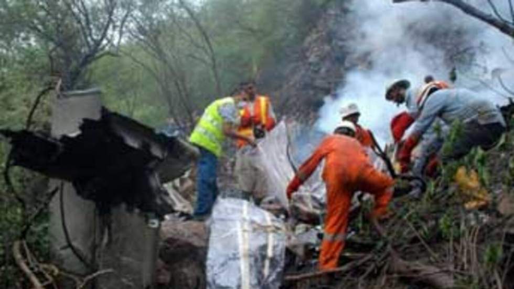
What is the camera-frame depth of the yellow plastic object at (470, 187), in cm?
569.1
